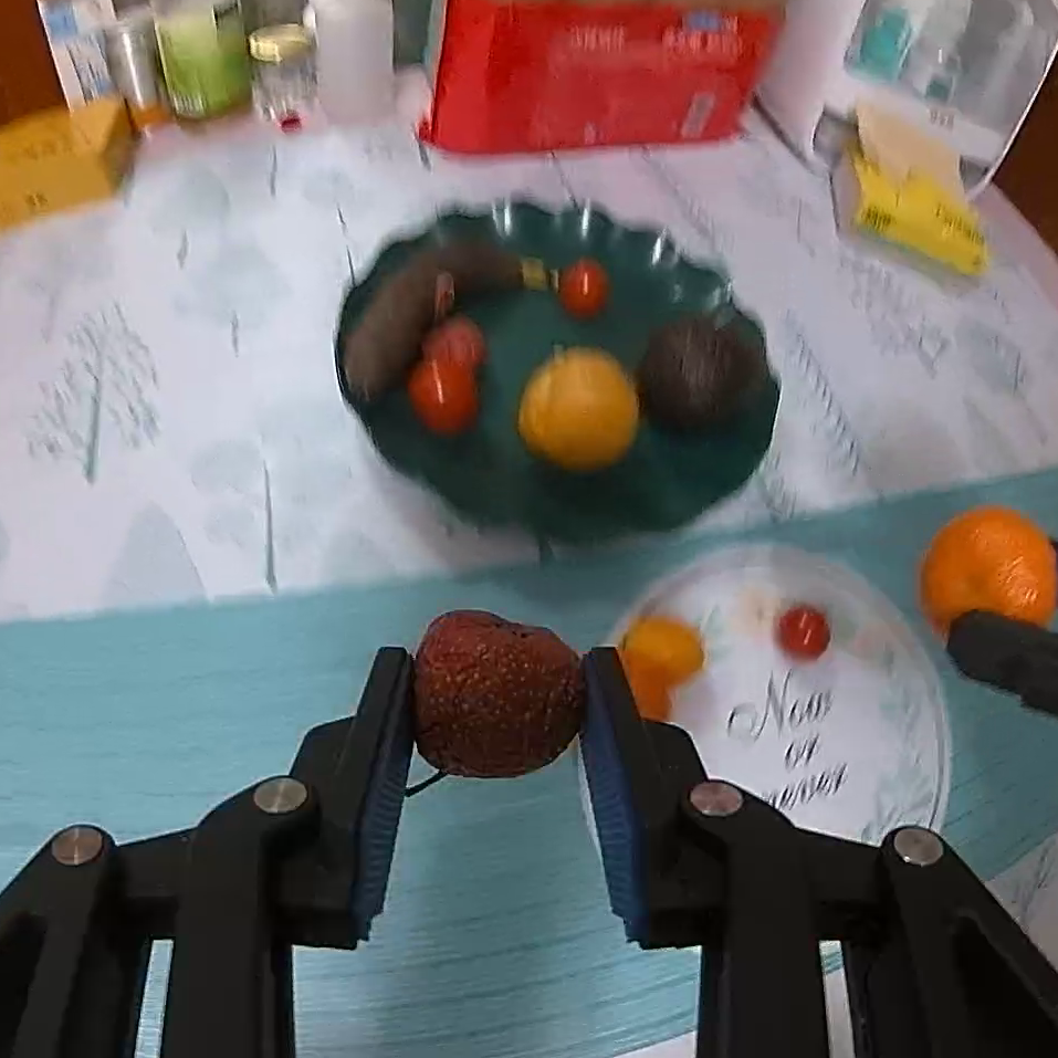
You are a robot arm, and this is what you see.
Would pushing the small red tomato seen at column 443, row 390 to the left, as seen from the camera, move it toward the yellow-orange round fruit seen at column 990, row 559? no
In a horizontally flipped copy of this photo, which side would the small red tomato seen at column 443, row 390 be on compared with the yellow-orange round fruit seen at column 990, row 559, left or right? right
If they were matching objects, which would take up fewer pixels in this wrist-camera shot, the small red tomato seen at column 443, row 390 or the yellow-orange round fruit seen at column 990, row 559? the small red tomato
